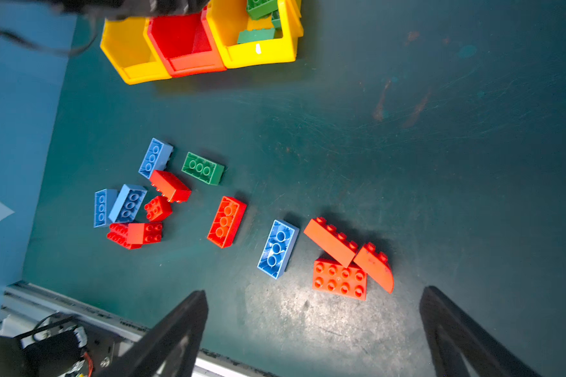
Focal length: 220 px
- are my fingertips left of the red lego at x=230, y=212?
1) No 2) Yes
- 1
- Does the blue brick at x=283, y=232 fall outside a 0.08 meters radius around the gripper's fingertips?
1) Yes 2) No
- 1
